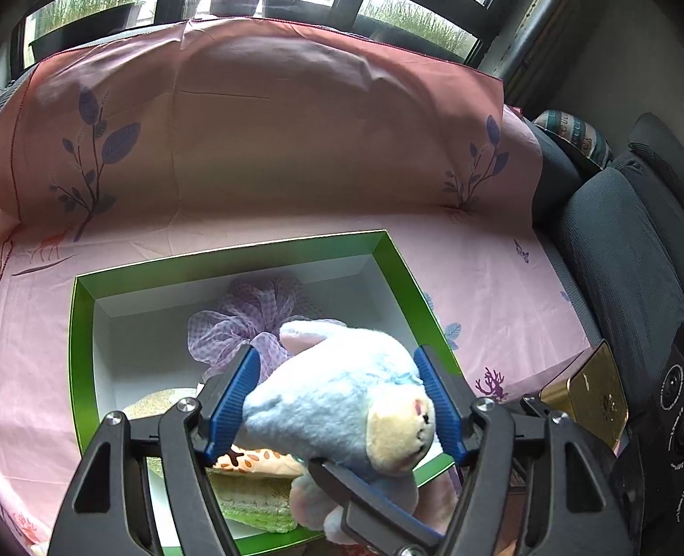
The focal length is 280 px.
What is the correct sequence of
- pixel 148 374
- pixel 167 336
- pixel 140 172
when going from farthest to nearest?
pixel 140 172 > pixel 167 336 > pixel 148 374

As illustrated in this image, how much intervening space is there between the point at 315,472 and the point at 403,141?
395 millimetres

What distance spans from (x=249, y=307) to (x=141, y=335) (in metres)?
0.109

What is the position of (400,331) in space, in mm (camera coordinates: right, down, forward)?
(55, 49, 249)

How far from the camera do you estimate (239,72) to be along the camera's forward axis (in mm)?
232

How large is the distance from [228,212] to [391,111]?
0.835 feet

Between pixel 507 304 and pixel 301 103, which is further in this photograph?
pixel 507 304

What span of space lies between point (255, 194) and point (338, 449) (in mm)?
323

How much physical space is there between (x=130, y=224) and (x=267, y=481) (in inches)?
11.85

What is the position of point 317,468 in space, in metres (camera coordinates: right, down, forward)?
(-0.008, 0.063, 0.075)

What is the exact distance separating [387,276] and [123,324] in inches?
9.85

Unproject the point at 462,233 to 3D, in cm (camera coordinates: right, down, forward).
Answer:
(19.8, -7.3, 41.8)

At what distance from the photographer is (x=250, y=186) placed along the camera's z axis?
323 mm

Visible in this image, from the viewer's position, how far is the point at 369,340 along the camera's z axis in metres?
0.099

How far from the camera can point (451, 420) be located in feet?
0.235

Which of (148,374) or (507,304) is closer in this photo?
(148,374)

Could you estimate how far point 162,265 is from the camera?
166 mm

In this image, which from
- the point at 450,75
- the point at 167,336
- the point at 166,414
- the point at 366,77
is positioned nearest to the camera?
the point at 166,414

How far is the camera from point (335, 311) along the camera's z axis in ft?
0.876

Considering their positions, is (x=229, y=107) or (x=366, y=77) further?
(x=366, y=77)

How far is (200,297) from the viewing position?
0.216m

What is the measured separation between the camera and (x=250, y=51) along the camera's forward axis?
0.228 m

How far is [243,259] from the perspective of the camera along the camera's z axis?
7.87 inches
